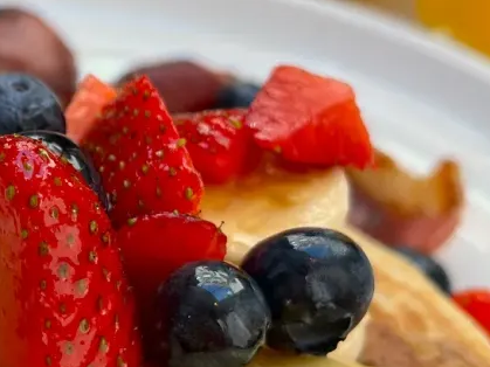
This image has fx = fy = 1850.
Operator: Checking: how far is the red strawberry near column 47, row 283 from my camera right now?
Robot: approximately 9 inches
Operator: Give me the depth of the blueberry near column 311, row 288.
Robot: approximately 10 inches
